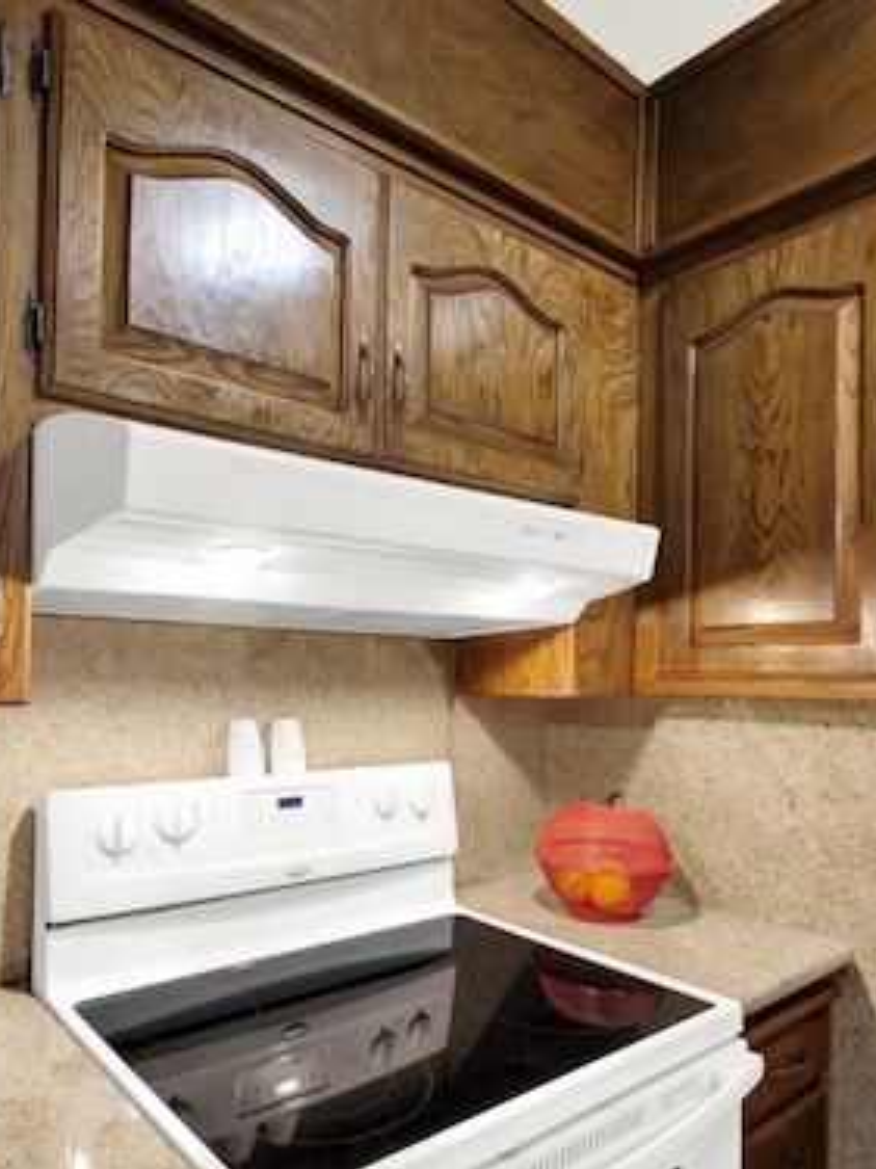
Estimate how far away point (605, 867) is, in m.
1.446
